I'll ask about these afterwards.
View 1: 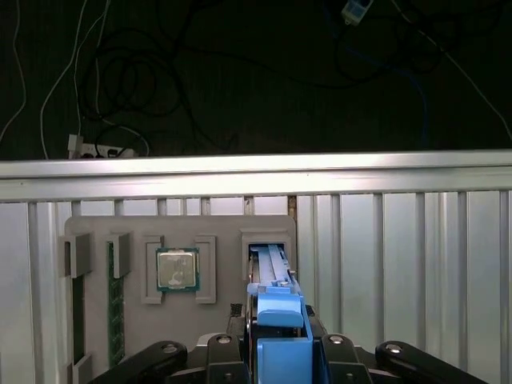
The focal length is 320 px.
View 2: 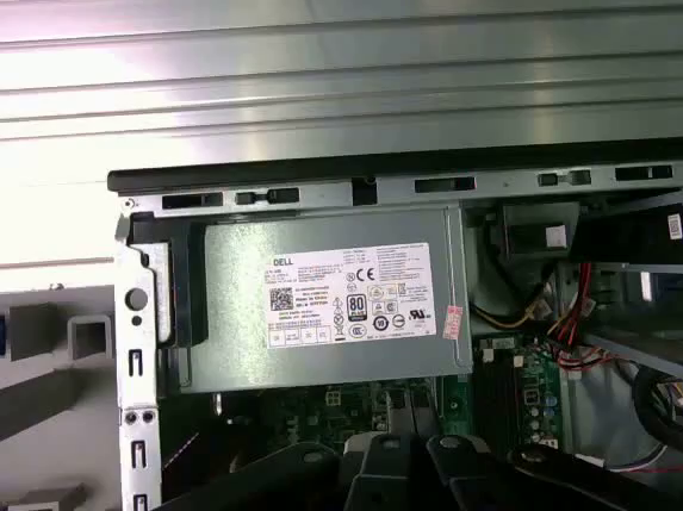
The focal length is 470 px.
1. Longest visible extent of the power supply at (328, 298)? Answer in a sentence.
The length of the power supply at (328, 298) is about 0.119 meters.
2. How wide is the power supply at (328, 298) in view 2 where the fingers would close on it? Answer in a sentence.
Measured across, the power supply at (328, 298) in view 2 comes to 0.076 meters.
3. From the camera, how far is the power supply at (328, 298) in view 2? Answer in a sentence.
Relative to the camera, the power supply at (328, 298) in view 2 sits at a depth of 0.215 meters.
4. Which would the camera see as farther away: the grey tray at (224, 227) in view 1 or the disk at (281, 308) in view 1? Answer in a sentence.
Of the grey tray at (224, 227) in view 1 and the disk at (281, 308) in view 1, the more distant from the viewpoint is the grey tray.
